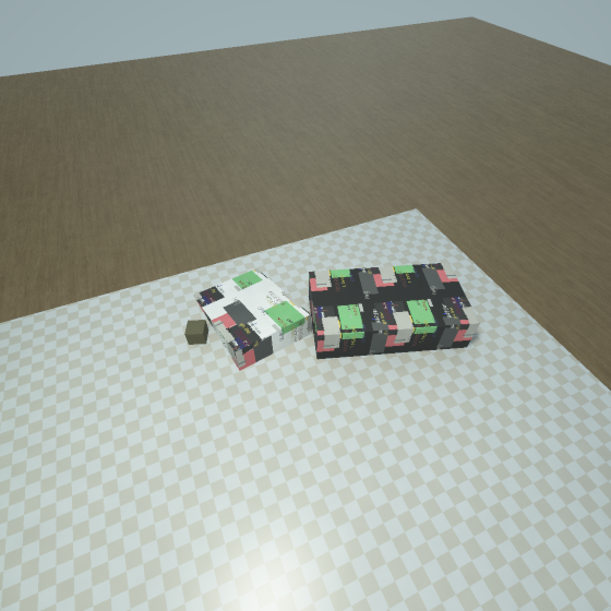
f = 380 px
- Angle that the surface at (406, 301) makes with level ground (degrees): 0
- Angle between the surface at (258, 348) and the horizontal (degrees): 90
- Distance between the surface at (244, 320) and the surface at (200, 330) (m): 0.077
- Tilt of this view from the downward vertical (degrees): 41
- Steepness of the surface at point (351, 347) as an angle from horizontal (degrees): 90
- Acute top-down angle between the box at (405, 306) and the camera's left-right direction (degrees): 5
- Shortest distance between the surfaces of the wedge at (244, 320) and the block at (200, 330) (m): 0.009
